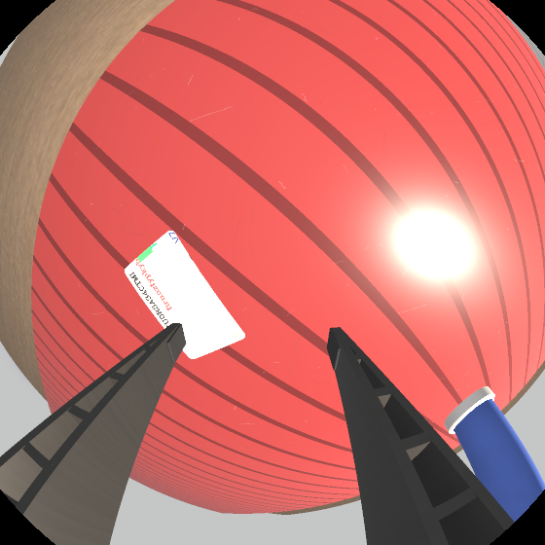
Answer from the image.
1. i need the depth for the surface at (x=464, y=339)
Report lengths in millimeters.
141 mm
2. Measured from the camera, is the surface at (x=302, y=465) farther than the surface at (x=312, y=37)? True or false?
True
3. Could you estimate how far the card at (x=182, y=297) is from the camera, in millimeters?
134 mm
